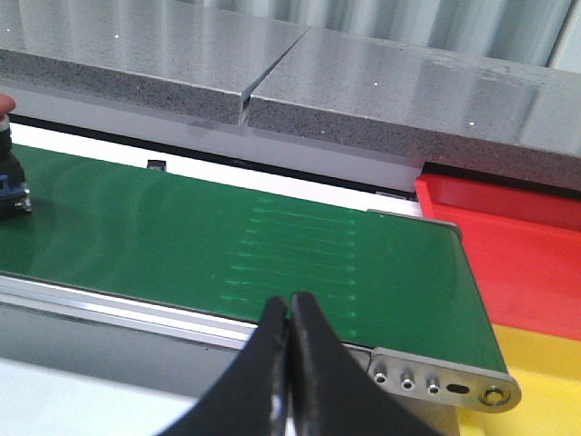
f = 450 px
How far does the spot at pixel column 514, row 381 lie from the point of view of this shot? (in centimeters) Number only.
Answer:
23.7
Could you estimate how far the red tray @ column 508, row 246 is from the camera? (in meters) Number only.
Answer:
0.487
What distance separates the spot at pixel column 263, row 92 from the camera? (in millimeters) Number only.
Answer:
526
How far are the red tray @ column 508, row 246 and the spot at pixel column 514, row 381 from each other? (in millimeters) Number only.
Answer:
282
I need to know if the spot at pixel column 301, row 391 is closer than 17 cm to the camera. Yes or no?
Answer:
yes
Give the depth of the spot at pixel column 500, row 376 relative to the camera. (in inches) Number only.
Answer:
9.3
